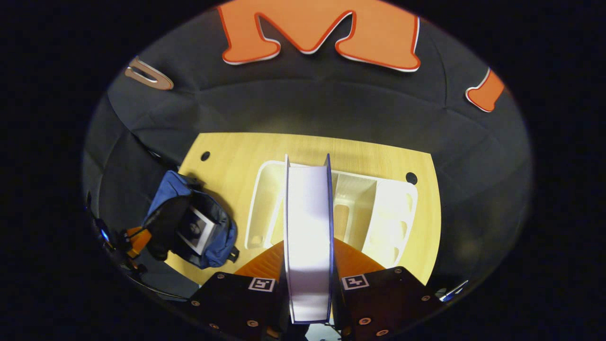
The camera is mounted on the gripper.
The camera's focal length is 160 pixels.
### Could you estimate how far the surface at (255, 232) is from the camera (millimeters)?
About 359 millimeters from the camera.

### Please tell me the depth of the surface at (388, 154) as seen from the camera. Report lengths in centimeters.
The surface at (388, 154) sits about 51.9 centimeters away.

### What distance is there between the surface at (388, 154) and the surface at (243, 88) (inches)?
Straight line: 21.7 inches.

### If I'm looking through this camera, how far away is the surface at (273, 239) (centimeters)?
Roughly 43.0 centimeters from the viewpoint.

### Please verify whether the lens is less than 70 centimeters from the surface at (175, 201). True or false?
True

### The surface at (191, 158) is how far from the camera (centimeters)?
The depth is 59.1 centimeters.

